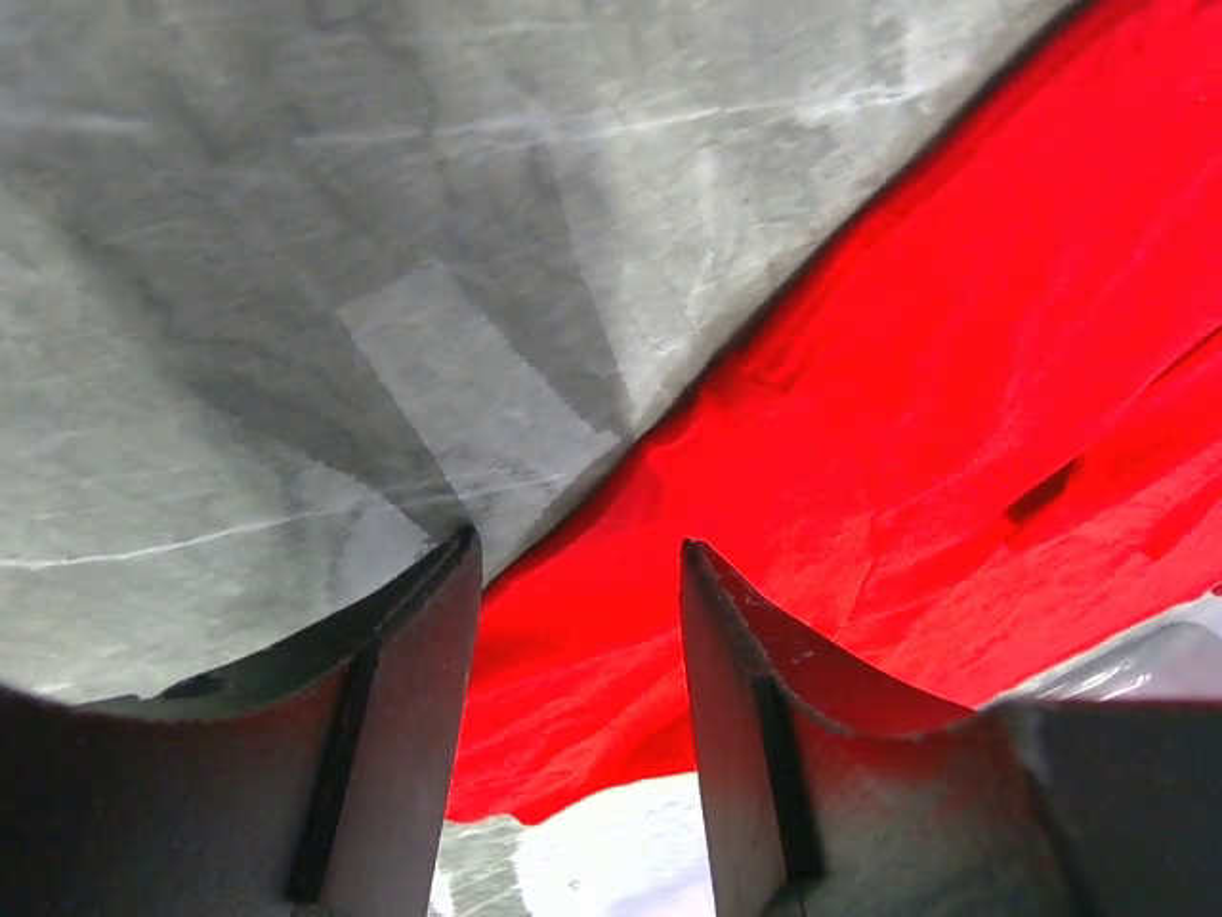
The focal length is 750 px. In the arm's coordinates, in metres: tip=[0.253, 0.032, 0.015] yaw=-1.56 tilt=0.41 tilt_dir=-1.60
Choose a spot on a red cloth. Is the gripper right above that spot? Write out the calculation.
Red cloth: pixel (957, 457)
Spot straight below the gripper: (565, 522)
Offset right in the image ~ 0.100 m
Offset up in the image ~ -0.016 m, after correcting for the viewing angle (in raw pixels, the point is above the landing spot)
Image right, in the arm's axes = (cos(yaw), sin(yaw)) = (cos(-1.56), sin(-1.56)) = (0.011, -1.000)
Image up, in the arm's axes = (-sin(yaw), cos(yaw)) = (1.000, 0.011)
Move = offset right * image right + offset up * image up = 0.100 * (0.011, -1.000) + (-0.016) * (1.000, 0.011) = (-0.015, -0.100) m
Target = tip + move = (0.253, 0.032) + (-0.015, -0.100) = (0.238, -0.068) m
Distance to move = sqrt((-0.015)**2 + (-0.100)**2) = 0.101 m
Lined up (within 0.02 m)? 0.101 >= 0.02, so no
